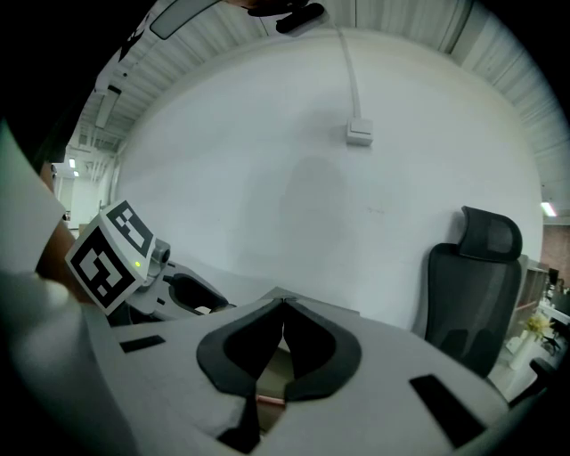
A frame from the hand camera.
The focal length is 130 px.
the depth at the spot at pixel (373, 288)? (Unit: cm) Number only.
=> 38.6
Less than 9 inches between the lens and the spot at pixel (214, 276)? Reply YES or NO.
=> NO
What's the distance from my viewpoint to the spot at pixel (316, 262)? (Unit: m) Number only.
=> 0.432
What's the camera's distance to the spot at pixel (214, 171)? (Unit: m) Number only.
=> 0.541
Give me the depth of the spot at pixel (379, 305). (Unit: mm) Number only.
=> 379
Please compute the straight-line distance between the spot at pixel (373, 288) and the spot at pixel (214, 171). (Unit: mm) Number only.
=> 786
